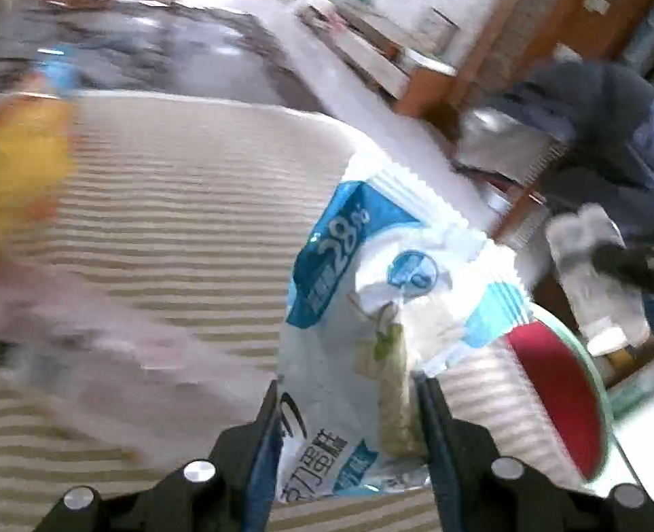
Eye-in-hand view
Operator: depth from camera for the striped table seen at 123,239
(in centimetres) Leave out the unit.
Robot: 23.1
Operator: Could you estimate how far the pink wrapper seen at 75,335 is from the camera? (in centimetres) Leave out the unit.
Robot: 18.0
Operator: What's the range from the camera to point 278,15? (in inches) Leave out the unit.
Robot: 131.7
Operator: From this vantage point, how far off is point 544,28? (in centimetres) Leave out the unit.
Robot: 179.2
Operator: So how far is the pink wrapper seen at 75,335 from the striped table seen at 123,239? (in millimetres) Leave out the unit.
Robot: 71
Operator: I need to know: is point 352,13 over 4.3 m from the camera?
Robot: no
